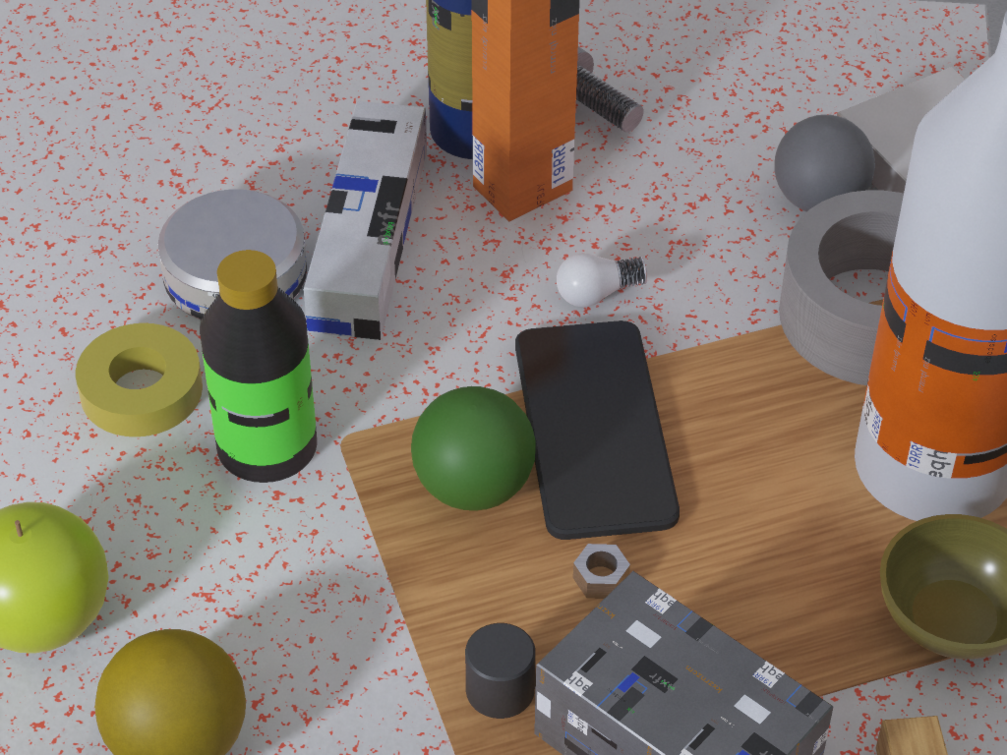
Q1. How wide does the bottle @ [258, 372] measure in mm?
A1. Roughly 54 millimetres.

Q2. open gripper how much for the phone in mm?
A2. Roughly 71 millimetres.

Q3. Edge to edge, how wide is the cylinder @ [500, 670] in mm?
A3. Around 34 millimetres across.

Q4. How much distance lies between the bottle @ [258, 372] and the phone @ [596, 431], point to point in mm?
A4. Close to 198 millimetres.

